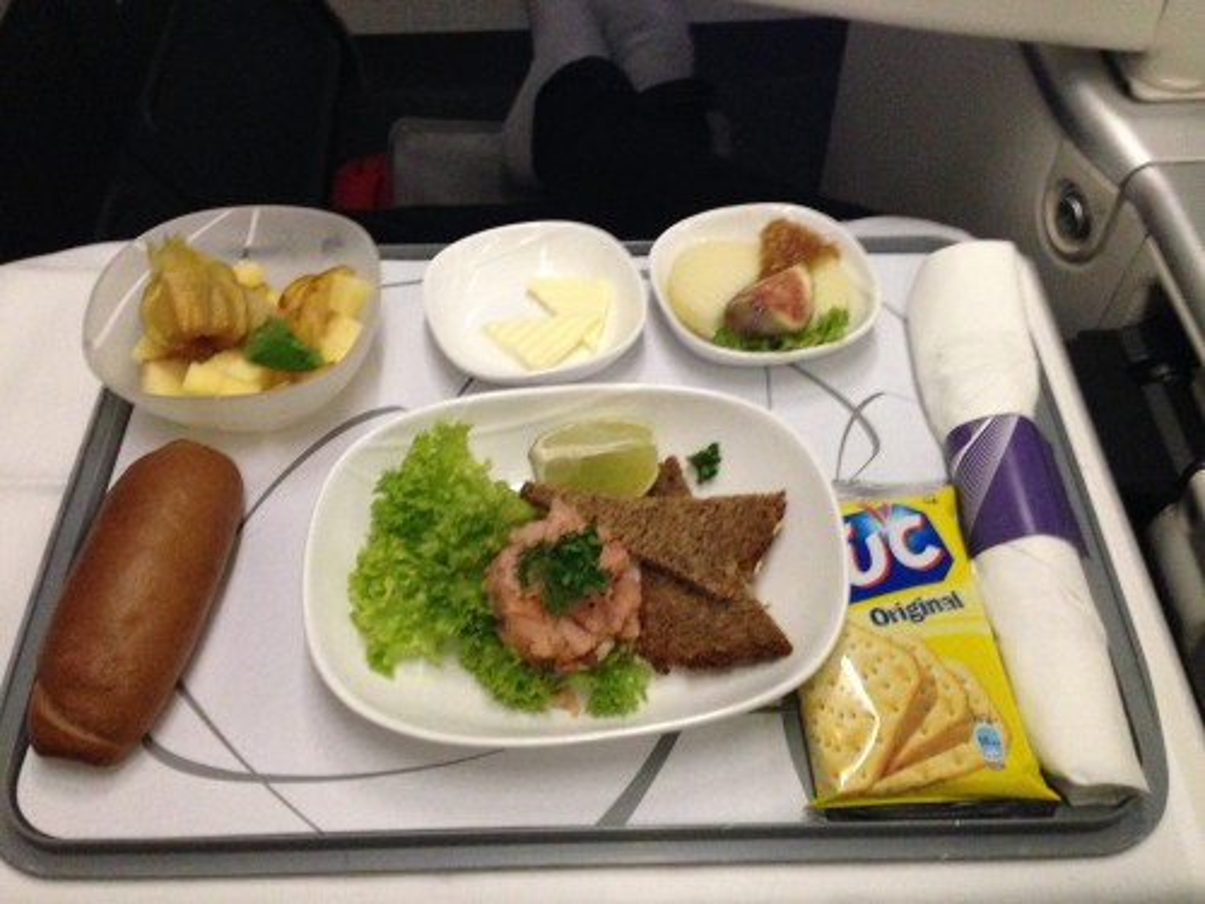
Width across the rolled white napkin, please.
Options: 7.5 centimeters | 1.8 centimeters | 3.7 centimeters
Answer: 3.7 centimeters
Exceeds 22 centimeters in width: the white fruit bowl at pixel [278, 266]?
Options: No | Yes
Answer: No
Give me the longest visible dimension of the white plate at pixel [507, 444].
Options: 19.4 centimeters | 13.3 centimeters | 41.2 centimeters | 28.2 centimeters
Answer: 19.4 centimeters
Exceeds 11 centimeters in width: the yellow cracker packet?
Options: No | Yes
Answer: No
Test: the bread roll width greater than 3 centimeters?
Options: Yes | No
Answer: Yes
